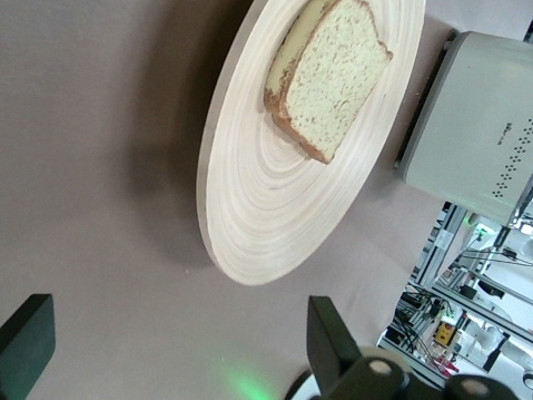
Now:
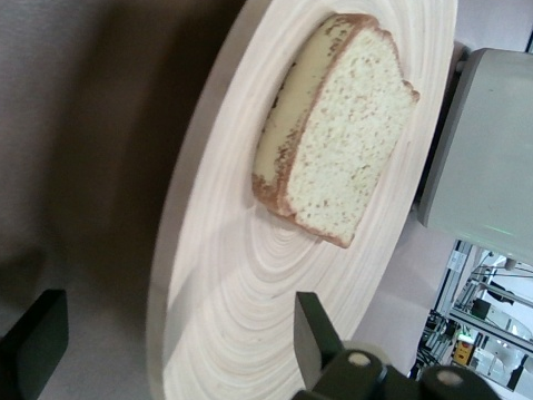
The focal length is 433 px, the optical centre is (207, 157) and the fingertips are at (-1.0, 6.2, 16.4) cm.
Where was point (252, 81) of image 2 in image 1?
[269, 23]
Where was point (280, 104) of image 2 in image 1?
[287, 42]
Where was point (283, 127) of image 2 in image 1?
[287, 57]
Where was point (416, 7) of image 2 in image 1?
out of view
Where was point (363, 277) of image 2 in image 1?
[339, 196]
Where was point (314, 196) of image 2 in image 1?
[304, 111]
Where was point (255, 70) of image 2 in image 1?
[272, 15]
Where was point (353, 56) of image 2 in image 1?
[337, 15]
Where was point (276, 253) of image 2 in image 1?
[276, 156]
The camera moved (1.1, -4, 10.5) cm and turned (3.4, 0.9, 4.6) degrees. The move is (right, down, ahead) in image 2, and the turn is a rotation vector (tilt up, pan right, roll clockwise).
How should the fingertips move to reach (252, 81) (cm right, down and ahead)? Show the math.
Match in image 1: (269, 23)
Lens distortion: small
Without the rotation = (269, 23) rotated by (-3.4, -0.9, -4.6) degrees = (251, 47)
Parallax in y = 47 - 81 = -34 px
Pixels from centre = 47 - 157 = -110 px
Depth = (focal length · move down - pixels from centre · move ahead) / parallax = (433 · (-4) - (-110) · 10.5) / (-34) = (-1732 - (-1155)) / (-34) = -577 / (-34) = 17.0 cm
Right of the camera = (x - centre x) · depth / focal length = (252 - 207) · 17.0 / 433 = 1.8 cm
Down from the camera = (y - centre y) · depth / focal length = (81 - 157) · 17.0 / 433 = -3.0 cm
Offset = (right, down, depth) - fingertips = (1.8, -3.0, 17.0) - (-1.0, 6.2, 16.4) = (2.8, -9.2, 0.6) cm
Is that point where the fingertips would close? no
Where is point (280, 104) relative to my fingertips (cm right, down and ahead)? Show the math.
Match in image 1: (287, 42)
Lens distortion: small
Without the rotation = (287, 42) rotated by (-3.4, -0.9, -4.6) degrees = (271, 64)
Parallax in y = 64 - 104 = -40 px
Pixels from centre = 64 - 157 = -93 px
Depth = (focal length · move down - pixels from centre · move ahead) / parallax = (433 · (-4) - (-93) · 10.5) / (-40) = (-1732 - (-976.5)) / (-40) = -755.5 / (-40) = 18.9 cm
Right of the camera = (x - centre x) · depth / focal length = (280 - 207) · 18.9 / 433 = 3.2 cm
Down from the camera = (y - centre y) · depth / focal length = (104 - 157) · 18.9 / 433 = -2.3 cm
Offset = (right, down, depth) - fingertips = (3.2, -2.3, 18.9) - (-1.0, 6.2, 16.4) = (4.2, -8.5, 2.5) cm
Is that point where the fingertips would close? no
